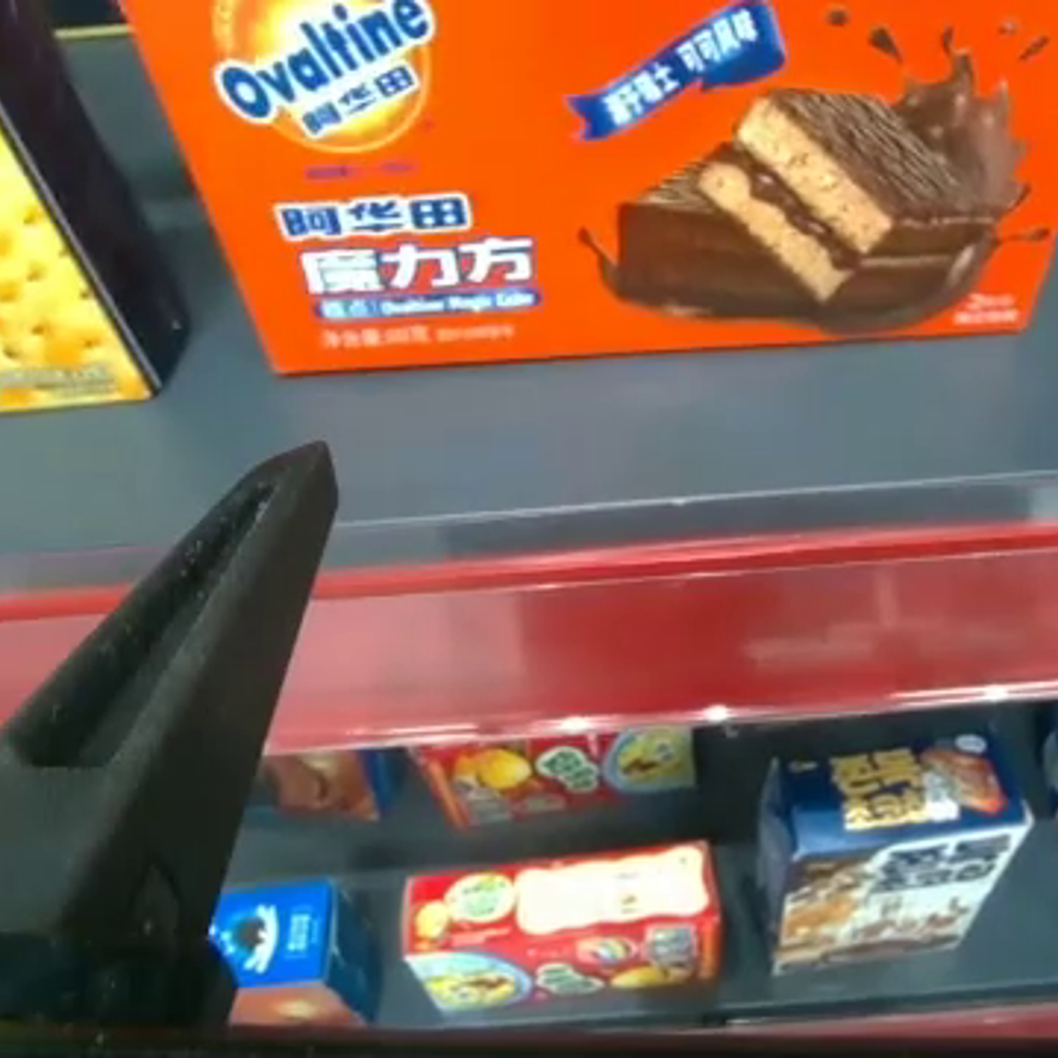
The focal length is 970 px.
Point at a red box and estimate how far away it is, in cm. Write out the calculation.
Location: (568, 927)
Edges: (403, 948), (718, 909)
Size in pixels = √((718 − 403)² + (948 − 909)²) = 317 px
Real size ≈ 14.0 cm
Distance = focal length × real size / size in pixels = 970 × 14.0 / 317 = 42.8 cm
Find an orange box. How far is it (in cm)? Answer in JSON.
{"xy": [518, 177], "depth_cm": 18.4}
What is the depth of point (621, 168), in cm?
18.4
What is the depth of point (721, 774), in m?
0.543
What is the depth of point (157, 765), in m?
0.081
